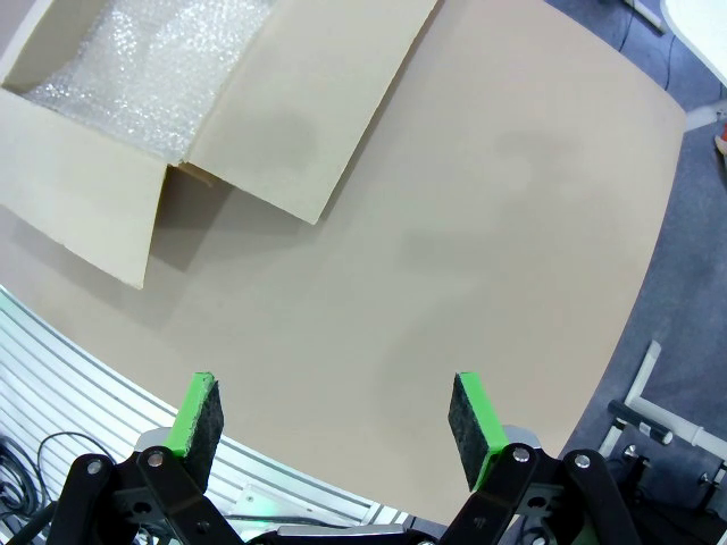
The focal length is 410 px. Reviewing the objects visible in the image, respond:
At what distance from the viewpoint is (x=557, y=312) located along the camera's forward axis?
1.284 ft

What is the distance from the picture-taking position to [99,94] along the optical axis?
35.2 centimetres

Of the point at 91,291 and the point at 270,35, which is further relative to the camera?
the point at 91,291

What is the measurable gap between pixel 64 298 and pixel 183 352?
0.530ft

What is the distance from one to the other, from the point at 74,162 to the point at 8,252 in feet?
0.721

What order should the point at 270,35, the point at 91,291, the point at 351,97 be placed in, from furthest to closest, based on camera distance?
the point at 91,291, the point at 351,97, the point at 270,35

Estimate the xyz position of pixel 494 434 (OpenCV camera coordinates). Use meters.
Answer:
(0.034, 0.040, 0.099)

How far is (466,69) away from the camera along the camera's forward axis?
37.8cm

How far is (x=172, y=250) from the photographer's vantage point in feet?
1.226

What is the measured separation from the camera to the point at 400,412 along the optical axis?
388 millimetres

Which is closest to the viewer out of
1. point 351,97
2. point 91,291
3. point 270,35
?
point 270,35

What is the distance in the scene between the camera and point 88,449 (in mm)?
515

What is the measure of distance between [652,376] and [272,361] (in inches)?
58.89

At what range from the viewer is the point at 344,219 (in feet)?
1.244

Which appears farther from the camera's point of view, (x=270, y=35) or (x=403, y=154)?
(x=403, y=154)

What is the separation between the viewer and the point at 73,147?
0.883 ft

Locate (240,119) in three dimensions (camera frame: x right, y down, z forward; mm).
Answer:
(-94, -122, 288)

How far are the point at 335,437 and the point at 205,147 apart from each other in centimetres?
29.0

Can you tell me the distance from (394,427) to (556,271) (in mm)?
226

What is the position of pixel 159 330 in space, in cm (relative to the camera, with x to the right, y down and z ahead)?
(-20.5, 5.0, 37.7)

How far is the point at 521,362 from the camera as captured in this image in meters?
0.391

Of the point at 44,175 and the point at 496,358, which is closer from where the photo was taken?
the point at 44,175

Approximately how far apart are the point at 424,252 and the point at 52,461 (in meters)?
0.692
